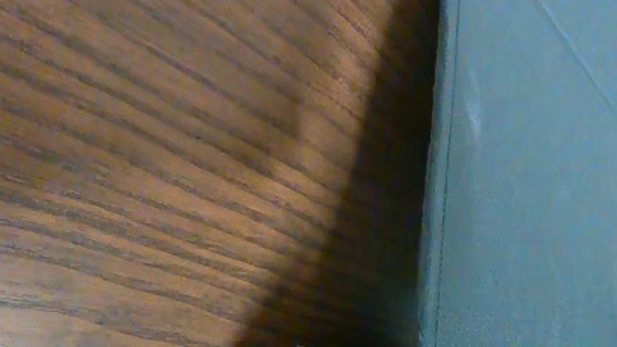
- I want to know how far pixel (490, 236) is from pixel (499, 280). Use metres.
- 0.012 metres
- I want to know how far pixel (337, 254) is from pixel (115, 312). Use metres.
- 0.067 metres
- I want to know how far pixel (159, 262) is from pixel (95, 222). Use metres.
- 0.019 metres
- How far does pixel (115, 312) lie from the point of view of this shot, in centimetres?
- 11.3 centimetres
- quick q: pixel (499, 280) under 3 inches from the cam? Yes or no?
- no
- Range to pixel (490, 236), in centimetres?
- 12.2 centimetres
